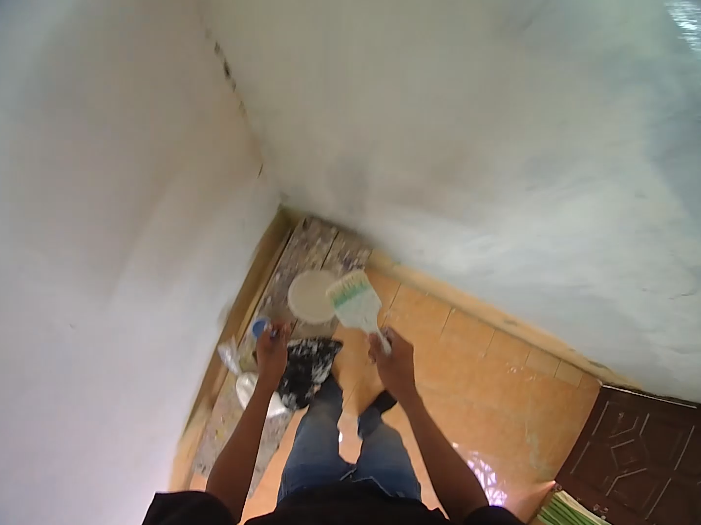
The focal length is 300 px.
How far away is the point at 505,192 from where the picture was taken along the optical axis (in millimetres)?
385

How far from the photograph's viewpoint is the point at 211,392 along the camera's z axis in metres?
1.071

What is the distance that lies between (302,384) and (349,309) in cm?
51.3

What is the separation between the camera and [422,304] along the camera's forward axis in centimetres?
145.1

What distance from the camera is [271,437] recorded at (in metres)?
0.880

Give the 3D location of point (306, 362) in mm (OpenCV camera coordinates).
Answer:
(-132, 300, 865)

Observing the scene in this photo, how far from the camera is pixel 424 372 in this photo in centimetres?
141.9

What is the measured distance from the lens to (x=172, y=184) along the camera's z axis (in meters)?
0.395

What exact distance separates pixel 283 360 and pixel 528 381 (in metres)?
1.517

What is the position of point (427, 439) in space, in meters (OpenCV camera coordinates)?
(0.131, 0.295, 0.428)

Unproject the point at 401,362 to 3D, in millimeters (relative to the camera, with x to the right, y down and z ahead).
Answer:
(86, 168, 482)

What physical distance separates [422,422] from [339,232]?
2.151 ft

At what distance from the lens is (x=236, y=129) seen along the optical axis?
1.547ft

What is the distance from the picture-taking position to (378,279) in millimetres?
1463

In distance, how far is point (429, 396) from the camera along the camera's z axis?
1394 mm
